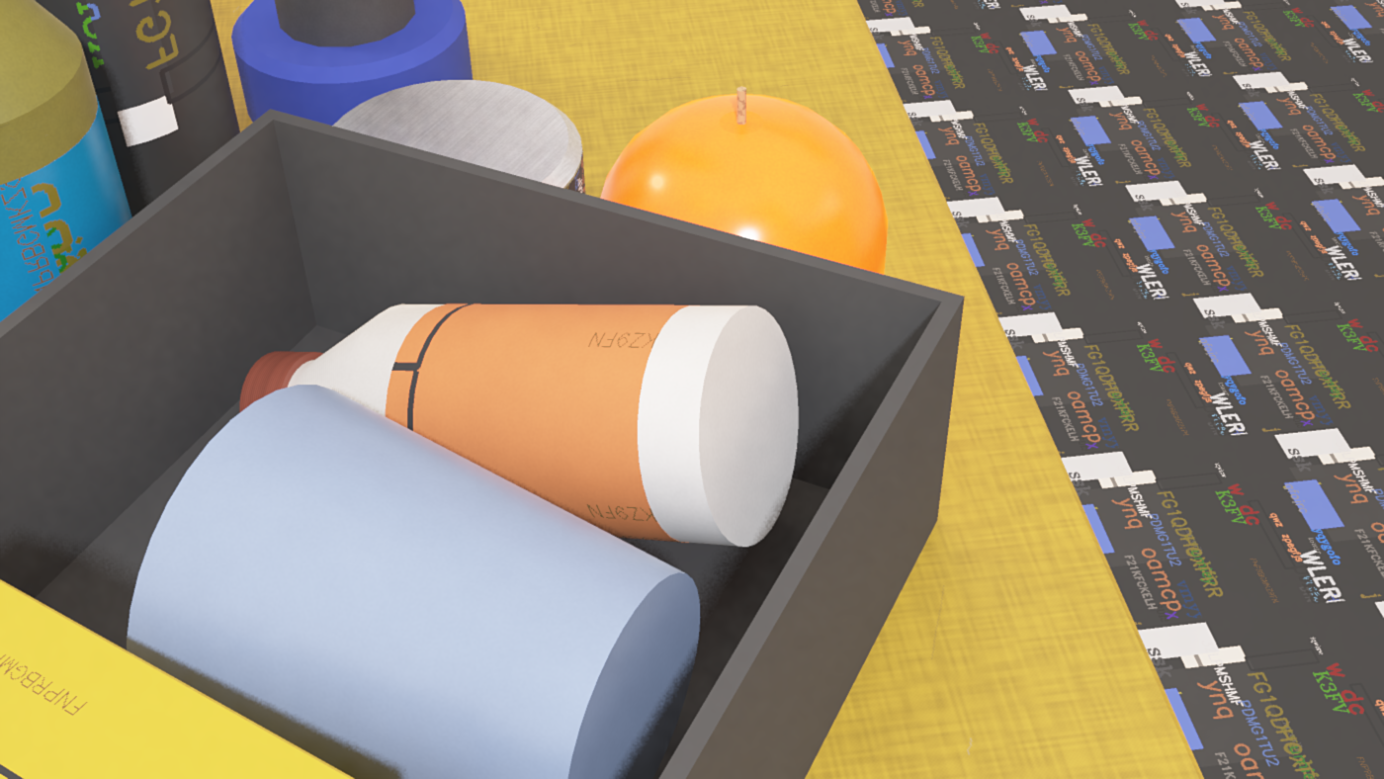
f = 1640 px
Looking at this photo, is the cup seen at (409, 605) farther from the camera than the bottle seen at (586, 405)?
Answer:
no
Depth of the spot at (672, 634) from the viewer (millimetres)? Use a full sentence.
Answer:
The spot at (672, 634) is at a depth of 337 millimetres.
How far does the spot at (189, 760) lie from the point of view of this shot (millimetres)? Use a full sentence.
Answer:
From where the picture was taken, the spot at (189, 760) is about 287 millimetres away.
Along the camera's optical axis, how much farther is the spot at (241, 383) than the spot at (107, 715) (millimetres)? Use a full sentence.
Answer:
Seen from the camera, the spot at (241, 383) lies further off than the spot at (107, 715) by about 172 millimetres.
